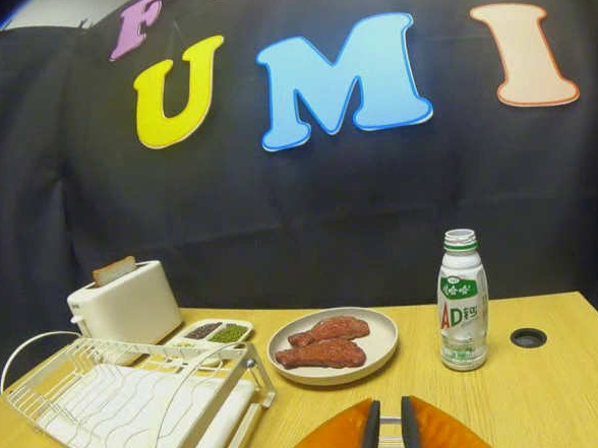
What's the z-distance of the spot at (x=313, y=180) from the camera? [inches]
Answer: 25.1 inches.
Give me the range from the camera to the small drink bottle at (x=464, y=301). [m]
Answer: The small drink bottle at (x=464, y=301) sits about 0.319 metres away.
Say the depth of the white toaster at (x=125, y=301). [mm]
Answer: The white toaster at (x=125, y=301) sits about 551 millimetres away.
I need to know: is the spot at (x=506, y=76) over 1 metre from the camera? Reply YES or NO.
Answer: NO
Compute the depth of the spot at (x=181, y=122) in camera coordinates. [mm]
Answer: 738 millimetres, roughly.
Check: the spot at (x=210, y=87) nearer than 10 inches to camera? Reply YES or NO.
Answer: NO
